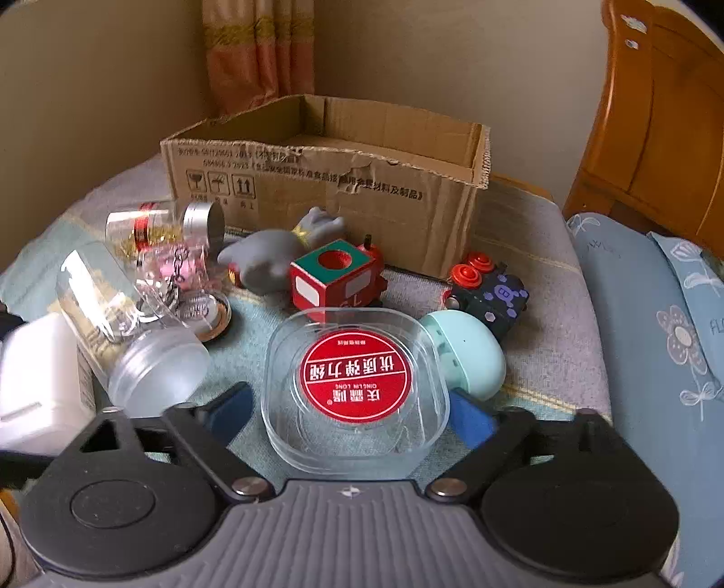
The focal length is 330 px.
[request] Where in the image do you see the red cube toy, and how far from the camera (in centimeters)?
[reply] (x=335, y=281), 15.8 centimetres
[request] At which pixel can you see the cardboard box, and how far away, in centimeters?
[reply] (x=325, y=182), 20.8 centimetres
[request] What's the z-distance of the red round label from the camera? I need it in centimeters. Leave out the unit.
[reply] 12.2
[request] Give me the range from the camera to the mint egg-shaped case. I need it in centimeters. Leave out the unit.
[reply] 16.3
